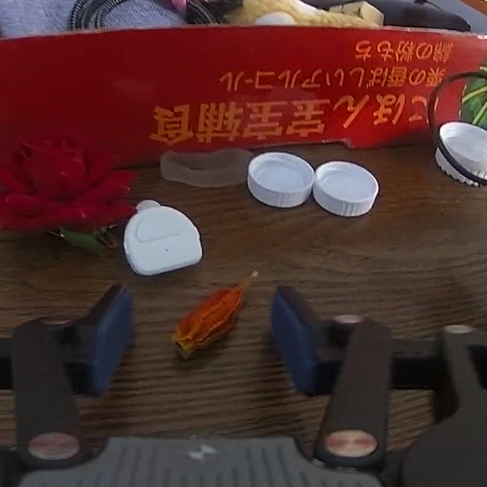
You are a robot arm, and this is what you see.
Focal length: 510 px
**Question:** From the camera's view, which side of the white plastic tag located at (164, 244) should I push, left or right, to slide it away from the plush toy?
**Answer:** Right

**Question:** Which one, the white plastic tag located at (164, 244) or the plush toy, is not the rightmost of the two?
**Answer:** The white plastic tag

